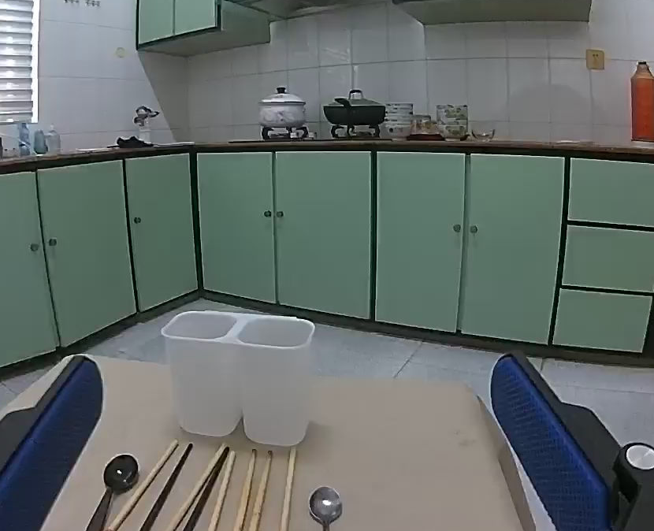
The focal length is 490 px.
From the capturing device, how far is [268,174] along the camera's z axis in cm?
205.7

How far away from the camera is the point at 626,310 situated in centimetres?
148.9

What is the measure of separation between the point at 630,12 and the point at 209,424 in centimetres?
224.6

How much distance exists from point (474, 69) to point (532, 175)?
76.8 centimetres

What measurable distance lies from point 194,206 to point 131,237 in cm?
42.7

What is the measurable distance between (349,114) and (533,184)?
2.806 ft

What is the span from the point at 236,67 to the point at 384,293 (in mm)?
1639

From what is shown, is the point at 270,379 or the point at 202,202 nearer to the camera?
the point at 270,379

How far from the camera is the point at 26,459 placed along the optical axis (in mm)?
76

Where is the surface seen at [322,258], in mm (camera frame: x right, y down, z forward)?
(-18, -31, 2035)

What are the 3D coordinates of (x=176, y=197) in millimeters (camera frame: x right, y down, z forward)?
(-709, -314, 2184)

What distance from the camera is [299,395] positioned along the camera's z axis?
46.9 centimetres

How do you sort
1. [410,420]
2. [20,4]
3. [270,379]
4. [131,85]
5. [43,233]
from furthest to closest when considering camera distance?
1. [131,85]
2. [20,4]
3. [43,233]
4. [410,420]
5. [270,379]

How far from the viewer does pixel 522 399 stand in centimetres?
10.7

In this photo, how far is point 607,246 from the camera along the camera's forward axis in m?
1.472

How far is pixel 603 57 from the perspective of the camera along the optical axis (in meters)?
1.740

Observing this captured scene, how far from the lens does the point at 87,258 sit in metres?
1.730

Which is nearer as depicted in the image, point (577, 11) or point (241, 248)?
point (577, 11)

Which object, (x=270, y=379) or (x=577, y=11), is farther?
(x=577, y=11)

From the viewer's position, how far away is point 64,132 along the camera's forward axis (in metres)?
2.087

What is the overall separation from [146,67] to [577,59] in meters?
2.295

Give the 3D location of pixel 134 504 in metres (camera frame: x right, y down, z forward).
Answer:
(-0.168, 0.220, 0.373)

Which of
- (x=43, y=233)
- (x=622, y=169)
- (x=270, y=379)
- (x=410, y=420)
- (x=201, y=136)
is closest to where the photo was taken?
(x=270, y=379)
